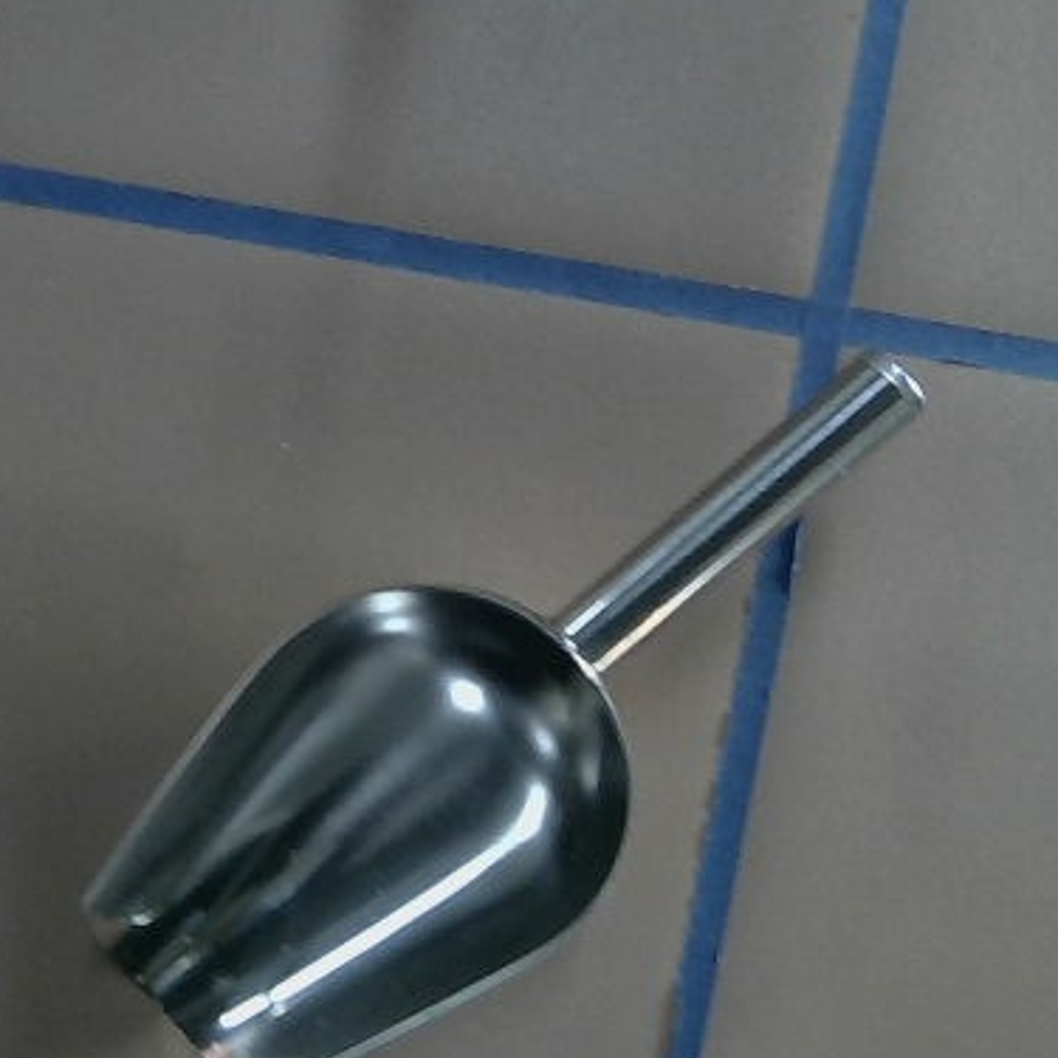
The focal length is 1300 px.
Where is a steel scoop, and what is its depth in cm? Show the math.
Location: (390, 819)
Edges: (171, 1016), (887, 361)
Size in the image = sqrt((887 - 171)^2 + (1016 - 361)^2) = 970 px
Real size: about 23.9 cm
Depth = focal length * real size / size in the image = 1300 * 23.9 / 970 = 32.0 cm
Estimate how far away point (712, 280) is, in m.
0.343
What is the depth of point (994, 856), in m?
0.343
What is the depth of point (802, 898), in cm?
34.5
